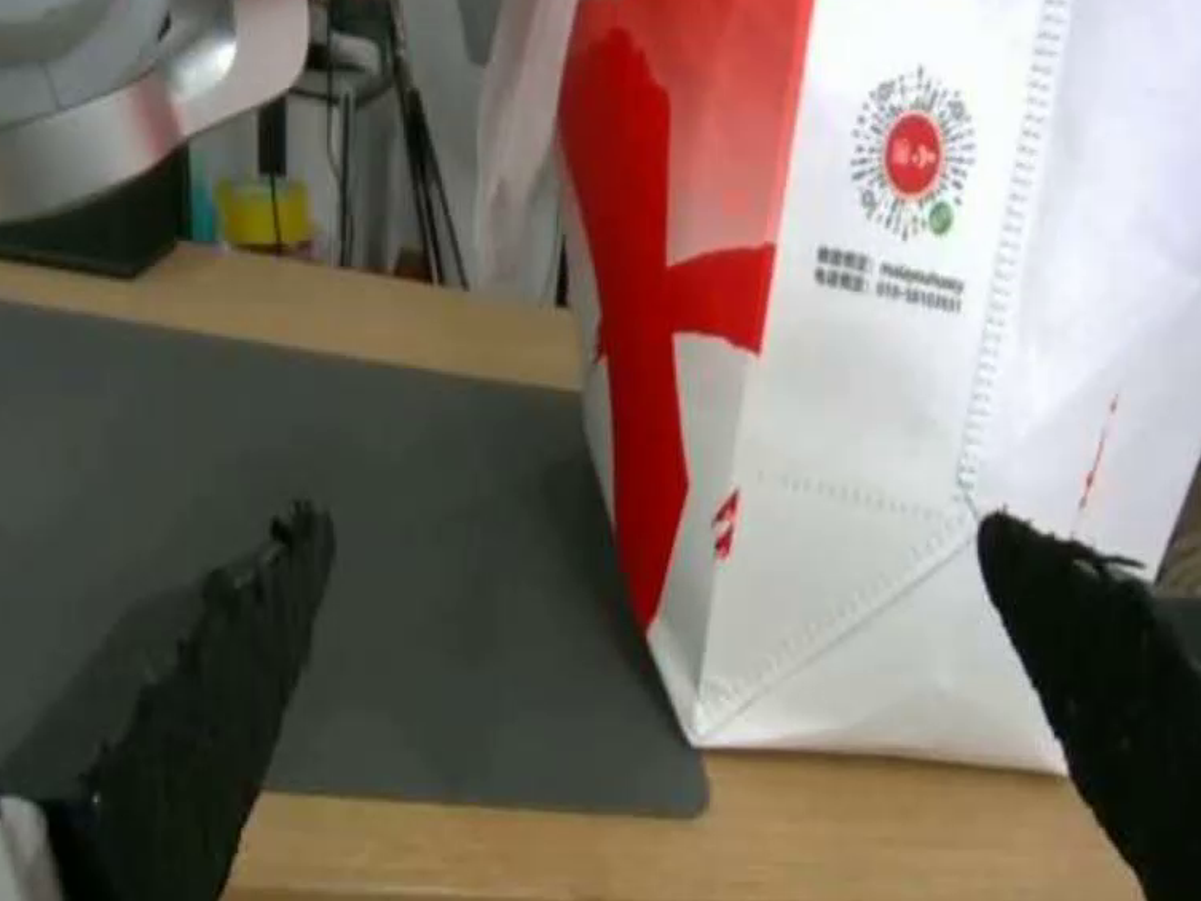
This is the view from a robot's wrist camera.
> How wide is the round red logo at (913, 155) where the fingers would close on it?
2.1 centimetres
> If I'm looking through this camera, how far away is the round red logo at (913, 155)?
26.3 centimetres
